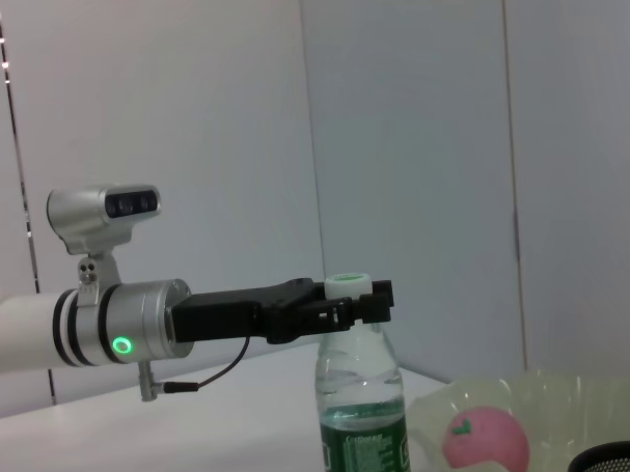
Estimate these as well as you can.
Distance of point (x=529, y=27) relative to point (x=452, y=414) (cm)?
35.0 centimeters

Based on this photo, what's the distance between point (x=518, y=71) and point (x=309, y=404) (cm)?
41.1 centimeters

i need the depth for point (x=309, y=404)
[cm]
70.6 centimeters

Estimate the distance between the camera and point (x=162, y=399). [cm]
76.4 centimeters

Work out how far point (x=452, y=414) is from the camera's viewpoint. [cm]
54.0 centimeters

